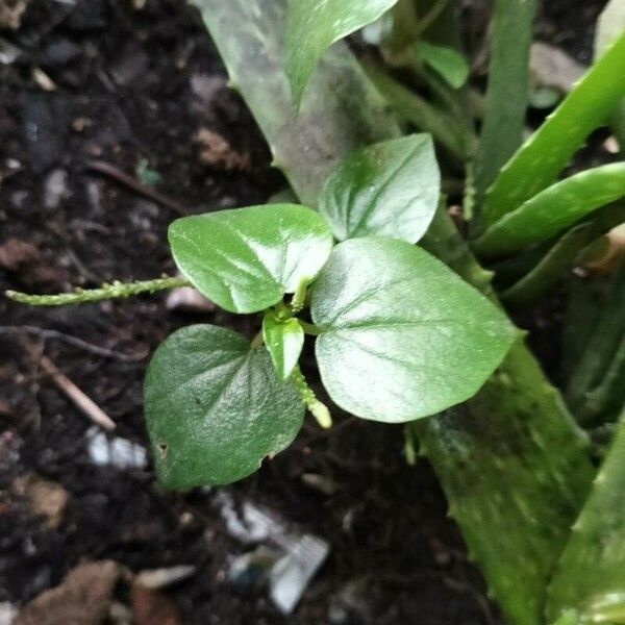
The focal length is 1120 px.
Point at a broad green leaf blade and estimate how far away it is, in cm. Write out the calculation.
Location: (402, 332)
Edge pixels: (313, 284), (488, 376)
Size in the image = sqrt((488 - 313)^2 + (376 - 284)^2) = 198 px
Actual size ≈ 2.9 cm
Distance from the camera = focal length * actual size / size in the image = 1120 * 2.9 / 198 = 16.4 cm
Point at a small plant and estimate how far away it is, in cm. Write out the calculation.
Location: (347, 305)
Edge pixels: (147, 418), (430, 255)
Size in the image = sqrt((430 - 147)^2 + (418 - 255)^2) = 327 px
Actual size ≈ 4.9 cm
Distance from the camera = focal length * actual size / size in the image = 1120 * 4.9 / 327 = 16.8 cm
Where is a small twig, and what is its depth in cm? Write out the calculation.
Location: (135, 185)
Edge pixels: (88, 160), (190, 214)
Size in the image = sqrt((190 - 88)^2 + (214 - 160)^2) = 115 px
Actual size ≈ 2.5 cm
Distance from the camera = focal length * actual size / size in the image = 1120 * 2.5 / 115 = 24.3 cm
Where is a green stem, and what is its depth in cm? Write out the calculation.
Location: (97, 293)
Edge pixels: (7, 297), (189, 282)
Size in the image = sqrt((189 - 7)^2 + (297 - 282)^2) = 183 px
Actual size ≈ 2.8 cm
Distance from the camera = focal length * actual size / size in the image = 1120 * 2.8 / 183 = 17.1 cm
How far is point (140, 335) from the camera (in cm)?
23.2
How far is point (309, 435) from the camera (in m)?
0.233
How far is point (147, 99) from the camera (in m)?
0.252
